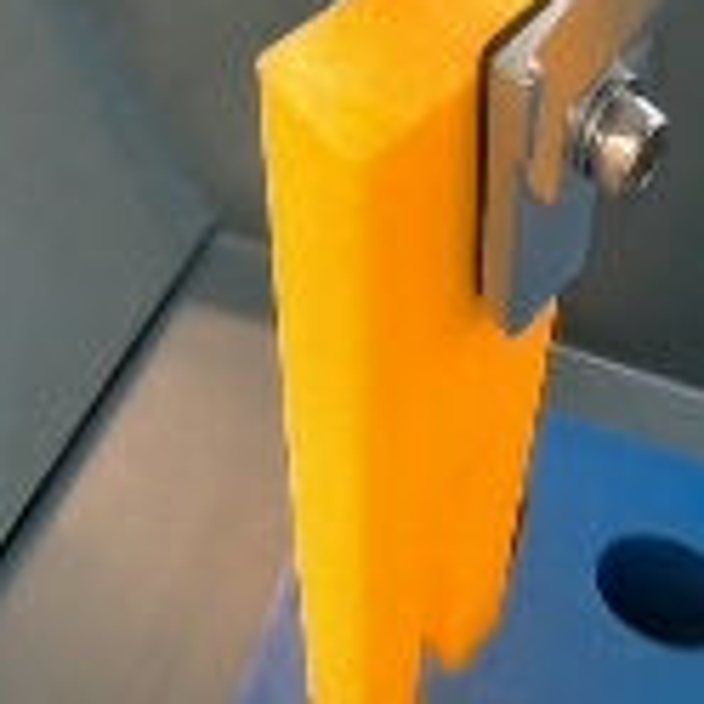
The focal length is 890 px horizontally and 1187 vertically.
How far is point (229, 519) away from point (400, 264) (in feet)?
0.82

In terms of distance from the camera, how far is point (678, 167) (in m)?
0.35

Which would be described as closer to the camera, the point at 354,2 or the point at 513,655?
the point at 354,2

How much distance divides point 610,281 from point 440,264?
26.6cm

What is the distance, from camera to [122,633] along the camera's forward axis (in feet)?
1.12

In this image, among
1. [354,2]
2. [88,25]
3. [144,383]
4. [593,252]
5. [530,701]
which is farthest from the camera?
[88,25]

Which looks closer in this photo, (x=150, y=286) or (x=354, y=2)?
(x=354, y=2)

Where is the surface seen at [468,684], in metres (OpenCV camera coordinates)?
(0.036, 0.076, 0.264)

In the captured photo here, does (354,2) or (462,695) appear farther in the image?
(462,695)

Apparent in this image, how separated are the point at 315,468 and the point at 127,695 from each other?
0.648ft

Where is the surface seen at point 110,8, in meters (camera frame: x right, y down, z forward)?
(-0.116, -0.124, 0.442)

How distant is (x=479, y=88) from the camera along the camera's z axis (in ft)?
0.40

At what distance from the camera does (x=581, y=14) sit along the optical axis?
0.11 m

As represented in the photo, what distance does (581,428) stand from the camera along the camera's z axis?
313mm

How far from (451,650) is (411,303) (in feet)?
0.40

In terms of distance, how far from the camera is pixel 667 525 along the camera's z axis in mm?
288

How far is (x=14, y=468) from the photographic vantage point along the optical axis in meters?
0.37

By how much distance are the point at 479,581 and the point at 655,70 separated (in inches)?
7.84

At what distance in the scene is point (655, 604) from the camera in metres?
0.30

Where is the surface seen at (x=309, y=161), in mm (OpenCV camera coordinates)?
(-6, -19, 123)

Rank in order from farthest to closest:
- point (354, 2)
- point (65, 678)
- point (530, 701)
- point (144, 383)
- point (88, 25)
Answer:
point (88, 25)
point (144, 383)
point (65, 678)
point (530, 701)
point (354, 2)

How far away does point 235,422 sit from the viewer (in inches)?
15.48

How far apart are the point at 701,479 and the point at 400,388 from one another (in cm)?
19.0
